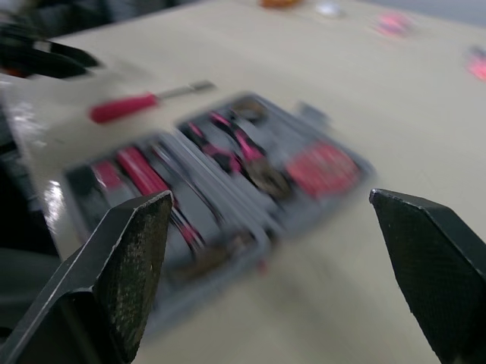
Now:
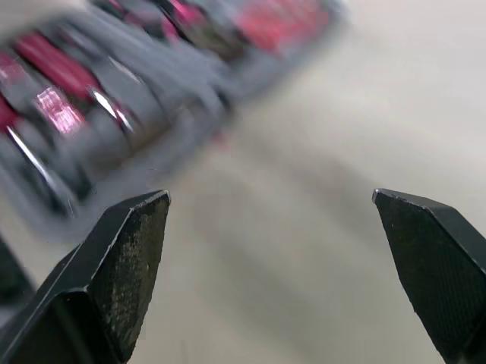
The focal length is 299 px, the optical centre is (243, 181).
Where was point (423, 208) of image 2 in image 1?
on the gripper
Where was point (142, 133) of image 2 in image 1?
[205, 256]
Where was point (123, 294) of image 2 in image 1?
on the gripper
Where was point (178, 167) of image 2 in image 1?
[229, 292]
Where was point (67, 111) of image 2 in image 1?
hidden
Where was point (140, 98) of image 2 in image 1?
[206, 222]
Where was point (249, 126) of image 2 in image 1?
[287, 261]
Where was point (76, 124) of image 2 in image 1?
hidden
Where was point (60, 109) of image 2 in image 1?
hidden
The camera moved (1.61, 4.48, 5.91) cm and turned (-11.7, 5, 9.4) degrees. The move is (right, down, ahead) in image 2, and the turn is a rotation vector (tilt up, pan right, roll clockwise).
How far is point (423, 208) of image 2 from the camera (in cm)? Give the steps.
Match in image 1: it moves with the camera, so can't triangulate
Depth by eye ≈ 7.3 cm
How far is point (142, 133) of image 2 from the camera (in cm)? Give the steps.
Match in image 1: (205, 256)
Lens distortion: small
Without the rotation = (205, 256) rotated by (11.7, -5, -9.4) degrees = (187, 201)
Parallax in y = 201 - 133 = 68 px
Pixels from centre = 201 - 181 = 20 px
Depth = (focal length × move down - pixels from centre × move ahead) / parallax = (299 × 4.48 - 20 × 5.91) / 68 = (1339.52 - 118.2) / 68 = 1221.32 / 68 = 18.0 cm
